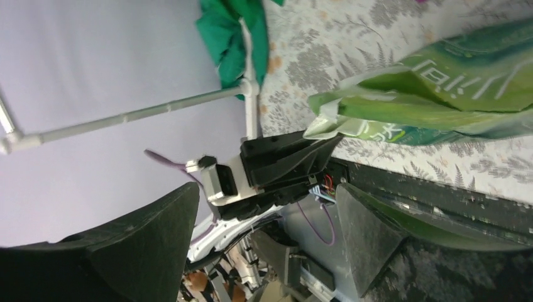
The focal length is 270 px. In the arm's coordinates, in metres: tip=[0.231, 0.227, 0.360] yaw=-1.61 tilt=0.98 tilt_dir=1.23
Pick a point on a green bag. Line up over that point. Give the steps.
Green bag: at (450, 95)
Going straight down, the gripper lands at: (519, 65)
Error right in the image ≈ 0.020 m, ignoring height (the point only appears left of the landing spot because of the viewpoint)
Error up in the image ≈ 0.025 m, ignoring height (the point only appears below the landing spot because of the viewpoint)
Image right, in the arm's axes = (cos(yaw), sin(yaw)) = (cos(-1.61), sin(-1.61)) = (-0.039, -0.999)
Image up, in the arm's axes = (-sin(yaw), cos(yaw)) = (0.999, -0.039)
Move = error right * image right + error up * image up = 0.020 * (-0.039, -0.999) + 0.025 * (0.999, -0.039) = (0.024, -0.021) m
Target = tip + move = (0.231, 0.227) + (0.024, -0.021) = (0.255, 0.206) m
Length of the move = sqrt(0.024^2 + (-0.021)^2) = 0.032 m
Already lined up (within 0.02 m)? 0.032 >= 0.02, so no
